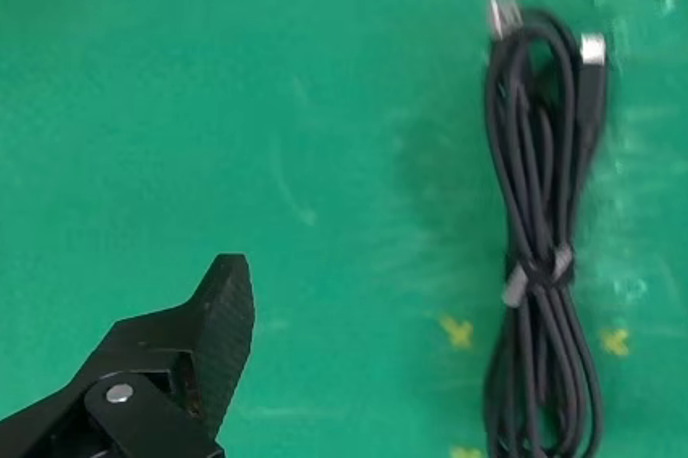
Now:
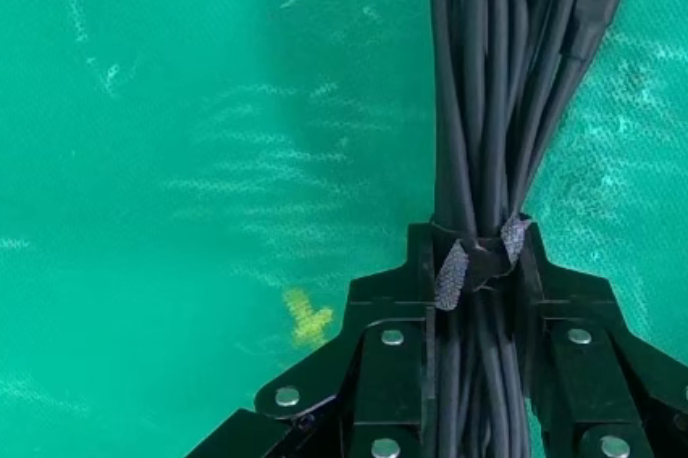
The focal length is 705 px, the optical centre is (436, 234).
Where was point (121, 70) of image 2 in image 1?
[313, 210]
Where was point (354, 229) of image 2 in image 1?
[470, 271]
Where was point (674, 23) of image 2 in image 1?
[632, 95]
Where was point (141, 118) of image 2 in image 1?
[331, 235]
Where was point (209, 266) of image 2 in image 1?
[390, 313]
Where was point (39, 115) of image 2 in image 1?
[276, 247]
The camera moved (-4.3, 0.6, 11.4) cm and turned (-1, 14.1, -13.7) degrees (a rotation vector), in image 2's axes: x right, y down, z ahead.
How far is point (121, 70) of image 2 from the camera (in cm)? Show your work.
In image 1: (313, 210)
Lens distortion: small
With the camera's turn undone = (313, 210) rotated by (1, -14.1, 13.7) degrees = (136, 143)
Shift in y = 143 - 70 = 73 px
Pixels from centre = 143 - 234 = -91 px
Depth = (focal length * move down - pixels from centre * move ahead) / shift = (705 * 0.6 - (-91) * 11.4) / 73 = (423 - (-1037.4)) / 73 = 1460.4 / 73 = 20.0 cm
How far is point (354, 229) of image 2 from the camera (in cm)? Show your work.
In image 1: (470, 271)
Lens distortion: small
With the camera's turn undone = (470, 271) rotated by (1, -14.1, 13.7) degrees = (288, 245)
Shift in x = 288 - 354 = -66 px
Pixels from centre = 288 - 436 = -148 px
Depth = (focal length * move right - pixels from centre * move ahead) / shift = (705 * (-4.3) - (-148) * 11.4) / (-66) = (-3031.5 - (-1687.2)) / (-66) = -1344.3 / (-66) = 20.4 cm
